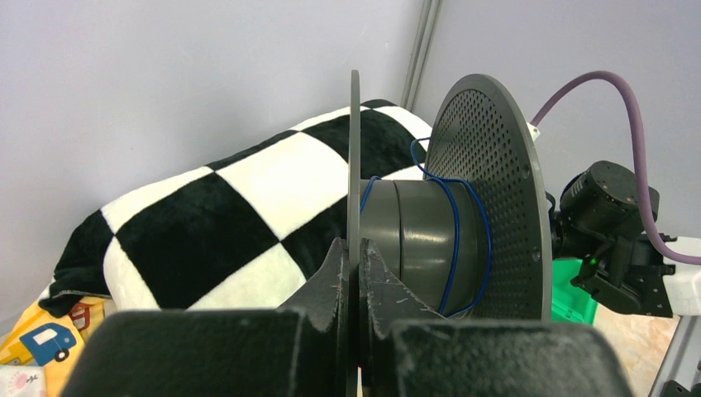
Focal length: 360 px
[request] If I'm looking through this camera, how far away is the spot at pixel (121,232)?
[reply] 45.7 centimetres
[request] How far back from the lens is the spot at pixel (89,255)?
[reply] 50.9 centimetres
[request] Need depth of the spot at pixel (665,274) from the camera.
[reply] 33.4 centimetres
[request] does the spot at pixel (493,184) exceed 22 centimetres in distance from the camera
Yes or no?
[reply] no
